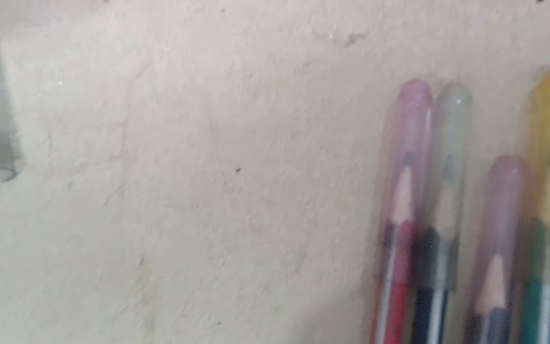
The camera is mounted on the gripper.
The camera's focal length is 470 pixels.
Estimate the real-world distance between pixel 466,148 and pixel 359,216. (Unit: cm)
Roughly 3.2 centimeters.

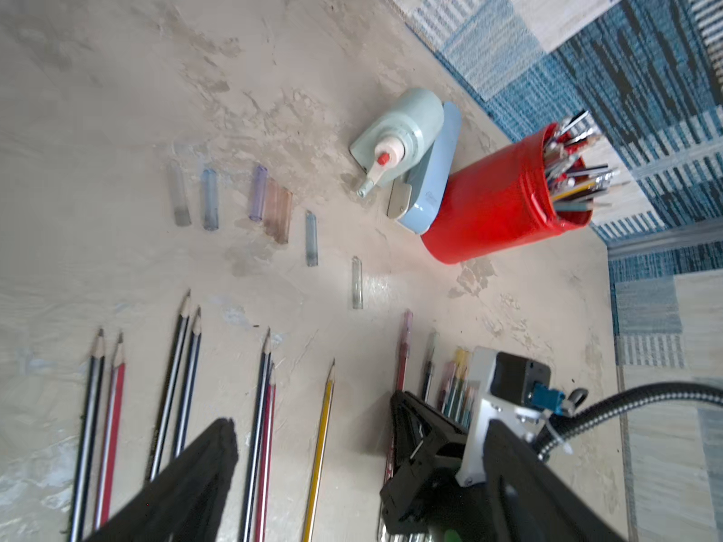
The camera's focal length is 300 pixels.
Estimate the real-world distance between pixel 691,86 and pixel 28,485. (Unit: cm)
Roughly 84.0 centimeters.

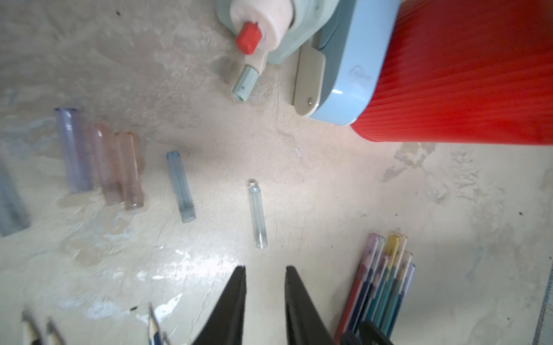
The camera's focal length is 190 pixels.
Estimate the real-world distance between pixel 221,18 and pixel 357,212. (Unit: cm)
Roughly 19.3 centimeters.

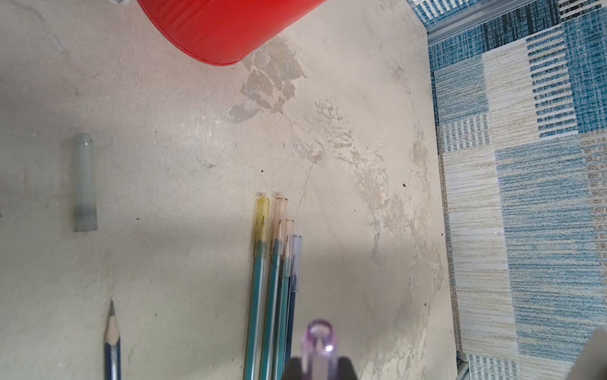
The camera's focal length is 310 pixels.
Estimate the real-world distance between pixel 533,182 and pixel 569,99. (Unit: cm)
Roughly 15.6 centimeters.

